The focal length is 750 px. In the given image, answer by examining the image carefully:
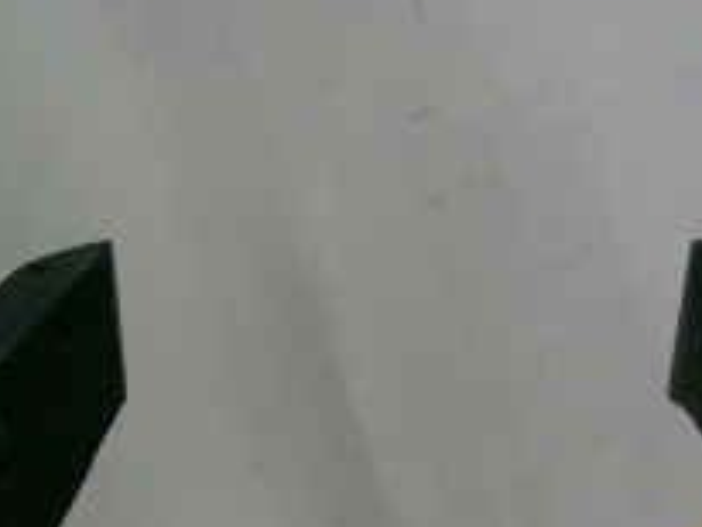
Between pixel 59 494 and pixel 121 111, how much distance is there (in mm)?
150

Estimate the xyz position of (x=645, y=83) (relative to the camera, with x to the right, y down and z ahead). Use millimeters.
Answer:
(92, -57, 235)

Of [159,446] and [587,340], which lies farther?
[587,340]

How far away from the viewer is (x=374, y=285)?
21.6 centimetres

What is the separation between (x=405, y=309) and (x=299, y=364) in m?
0.03

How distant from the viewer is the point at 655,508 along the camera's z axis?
22.1cm

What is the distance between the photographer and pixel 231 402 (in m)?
0.21

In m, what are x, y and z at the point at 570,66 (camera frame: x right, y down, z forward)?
(0.068, -0.061, 0.231)

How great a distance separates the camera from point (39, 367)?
0.08 meters

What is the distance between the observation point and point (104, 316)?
3.74 inches

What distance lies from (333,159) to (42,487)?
15.3 cm

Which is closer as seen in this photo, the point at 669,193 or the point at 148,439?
the point at 148,439

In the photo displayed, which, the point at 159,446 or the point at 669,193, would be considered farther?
the point at 669,193

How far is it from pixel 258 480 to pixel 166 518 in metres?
0.03

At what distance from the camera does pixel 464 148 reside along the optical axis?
22.4 cm

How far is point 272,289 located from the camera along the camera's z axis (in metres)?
0.21

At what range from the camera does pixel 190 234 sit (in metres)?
0.21

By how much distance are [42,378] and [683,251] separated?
0.671 ft

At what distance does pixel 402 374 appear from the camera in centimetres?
21.5

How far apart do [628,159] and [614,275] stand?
0.120 feet

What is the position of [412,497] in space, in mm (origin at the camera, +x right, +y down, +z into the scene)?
(17, 66, 211)
